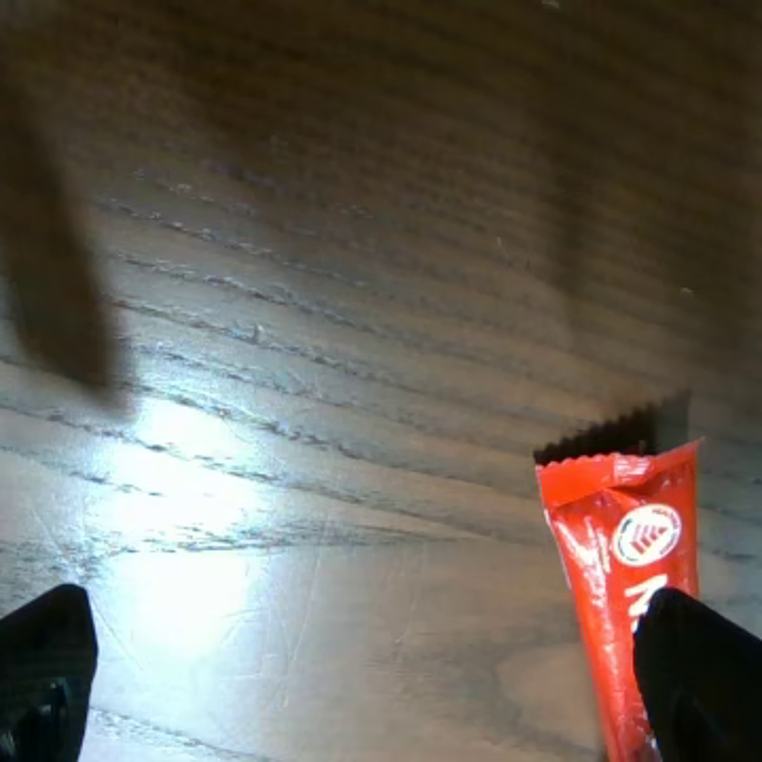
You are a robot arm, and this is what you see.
How far must the jaws travel forward to reach the level of the packet at (617, 490)? Roughly is fine. Don't use digits. -> four centimetres
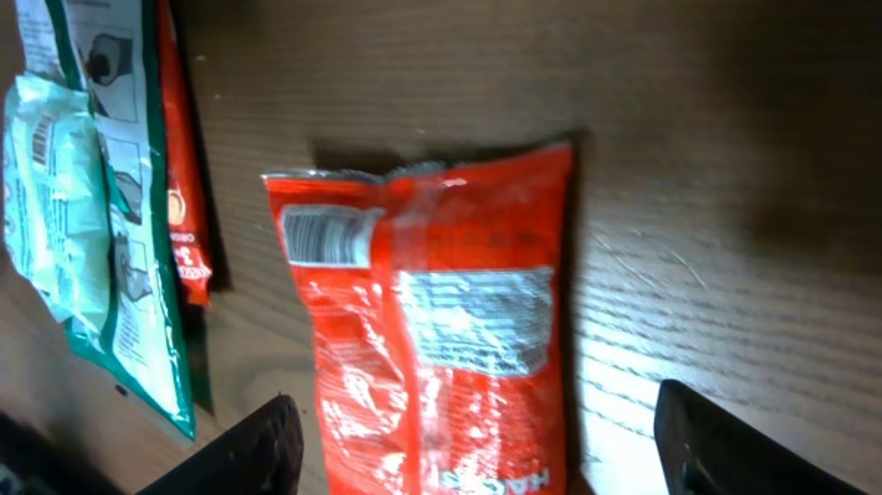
How far must the jaws travel forward to reach the level of the red snack bag at (419, 247)? Roughly is fine. Don't use digits. -> five centimetres
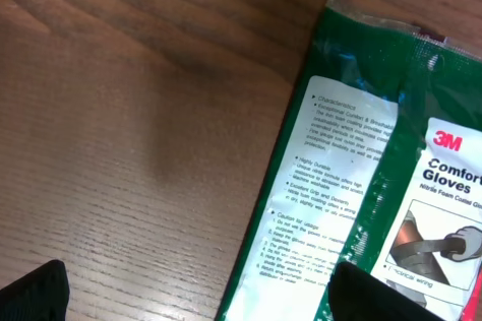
How far must the jaws travel forward to reach the level of the packet at (389, 186)? Roughly is fine. Don't use digits. -> nine centimetres
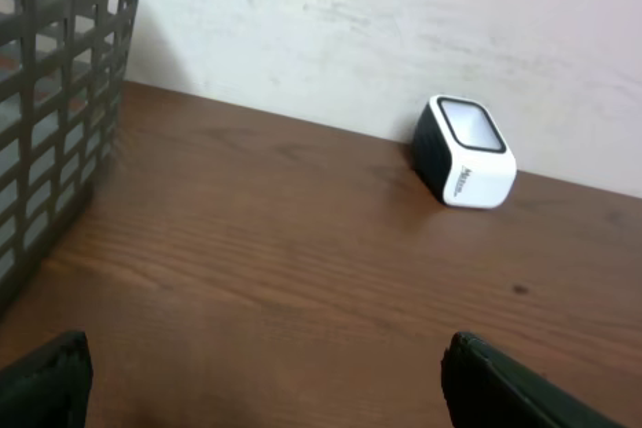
How far must the jaws travel forward to reach the level of the white barcode scanner at (463, 160)? Roughly is fine. Don't use digits. -> thirty-eight centimetres
